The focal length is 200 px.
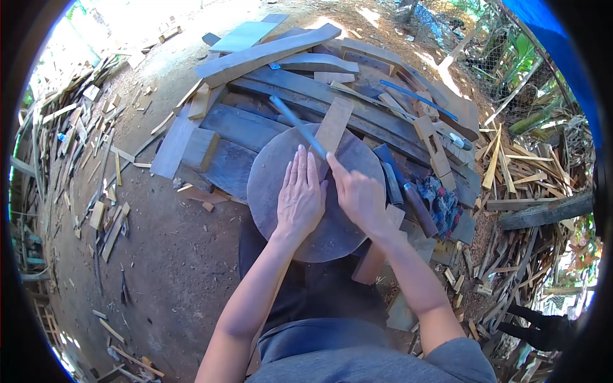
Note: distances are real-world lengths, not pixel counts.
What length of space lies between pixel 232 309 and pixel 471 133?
0.864m

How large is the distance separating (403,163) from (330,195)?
25.5cm

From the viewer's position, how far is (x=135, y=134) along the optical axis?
115.7 cm

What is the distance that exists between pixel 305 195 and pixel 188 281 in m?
1.096

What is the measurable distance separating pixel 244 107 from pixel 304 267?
1.604ft

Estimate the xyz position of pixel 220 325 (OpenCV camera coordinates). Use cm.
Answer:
(-13.6, 20.7, 23.0)

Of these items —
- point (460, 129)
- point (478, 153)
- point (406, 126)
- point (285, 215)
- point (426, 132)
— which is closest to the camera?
point (285, 215)

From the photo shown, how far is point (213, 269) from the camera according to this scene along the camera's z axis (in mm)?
983

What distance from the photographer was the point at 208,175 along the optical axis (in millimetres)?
433

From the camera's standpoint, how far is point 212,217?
41.61 inches

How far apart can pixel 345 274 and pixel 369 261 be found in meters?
0.104

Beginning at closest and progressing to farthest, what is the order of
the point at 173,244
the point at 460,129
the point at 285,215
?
the point at 285,215 → the point at 460,129 → the point at 173,244

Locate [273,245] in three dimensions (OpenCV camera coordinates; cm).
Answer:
(-5.7, 8.7, 30.8)

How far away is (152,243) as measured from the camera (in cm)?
97.1

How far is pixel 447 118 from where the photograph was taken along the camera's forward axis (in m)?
0.525

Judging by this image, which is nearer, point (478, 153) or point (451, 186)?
point (451, 186)

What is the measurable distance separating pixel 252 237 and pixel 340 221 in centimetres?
29.8

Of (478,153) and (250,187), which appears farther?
(478,153)

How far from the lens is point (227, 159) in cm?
43.7

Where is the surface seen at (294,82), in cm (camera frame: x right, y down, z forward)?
(-3.9, -30.6, 48.4)

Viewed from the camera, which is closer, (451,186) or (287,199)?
(287,199)

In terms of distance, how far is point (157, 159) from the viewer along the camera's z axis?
0.409 metres

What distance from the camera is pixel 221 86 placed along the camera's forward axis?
459mm
